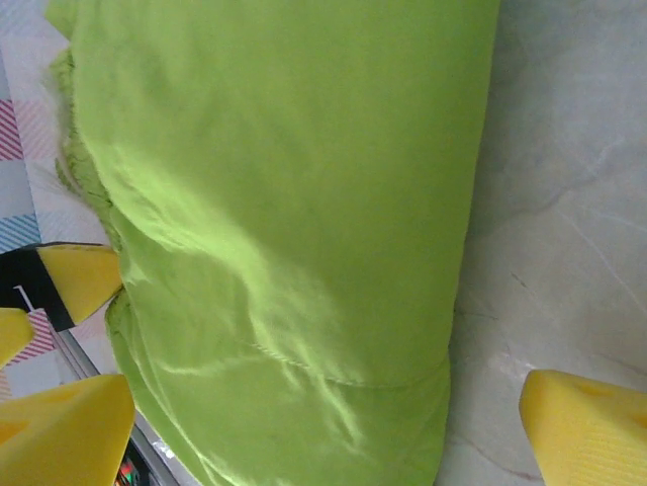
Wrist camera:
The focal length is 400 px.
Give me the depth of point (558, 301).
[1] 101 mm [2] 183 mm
1
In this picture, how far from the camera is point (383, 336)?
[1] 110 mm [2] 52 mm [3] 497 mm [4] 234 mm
1
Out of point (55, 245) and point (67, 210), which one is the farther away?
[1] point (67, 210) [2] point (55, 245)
1
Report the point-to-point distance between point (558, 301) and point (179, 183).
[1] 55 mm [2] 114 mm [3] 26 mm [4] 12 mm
2
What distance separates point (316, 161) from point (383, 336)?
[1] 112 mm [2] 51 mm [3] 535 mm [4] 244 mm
2
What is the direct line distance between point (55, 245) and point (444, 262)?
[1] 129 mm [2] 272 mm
2
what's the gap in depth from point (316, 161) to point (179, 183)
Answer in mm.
22 mm
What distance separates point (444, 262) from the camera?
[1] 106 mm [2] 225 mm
1
